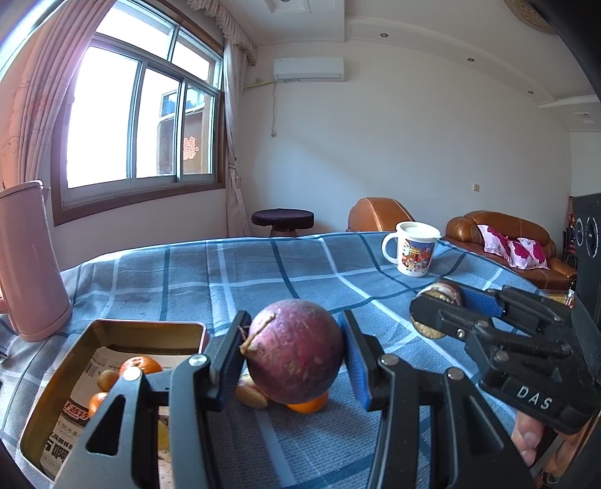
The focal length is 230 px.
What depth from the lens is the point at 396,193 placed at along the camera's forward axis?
228.1 centimetres

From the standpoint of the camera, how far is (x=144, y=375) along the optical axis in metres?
0.064

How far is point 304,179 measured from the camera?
7.931ft

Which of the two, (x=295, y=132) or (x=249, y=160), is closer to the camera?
(x=295, y=132)

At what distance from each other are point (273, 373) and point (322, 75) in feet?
8.943

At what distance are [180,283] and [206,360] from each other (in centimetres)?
30.2

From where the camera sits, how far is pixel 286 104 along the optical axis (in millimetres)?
2155

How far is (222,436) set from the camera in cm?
13.3

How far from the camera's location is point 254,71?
2.028 metres

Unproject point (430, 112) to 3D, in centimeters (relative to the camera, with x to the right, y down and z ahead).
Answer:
(155.1, -164.0, 187.3)

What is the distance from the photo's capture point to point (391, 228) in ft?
4.153

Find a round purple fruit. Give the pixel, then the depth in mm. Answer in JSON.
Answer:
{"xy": [295, 350], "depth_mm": 84}

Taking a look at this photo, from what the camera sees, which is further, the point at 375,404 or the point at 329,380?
the point at 329,380

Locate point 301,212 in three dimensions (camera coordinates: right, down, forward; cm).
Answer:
(7.9, -44.4, 223.6)

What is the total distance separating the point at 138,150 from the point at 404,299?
1654 mm

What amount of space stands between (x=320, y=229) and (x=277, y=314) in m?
2.516

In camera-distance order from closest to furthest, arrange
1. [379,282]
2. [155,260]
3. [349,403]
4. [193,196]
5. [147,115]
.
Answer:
[349,403] < [155,260] < [379,282] < [147,115] < [193,196]

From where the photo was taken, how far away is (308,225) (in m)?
2.149

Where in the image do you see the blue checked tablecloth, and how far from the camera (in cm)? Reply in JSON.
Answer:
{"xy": [262, 271], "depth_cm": 39.7}
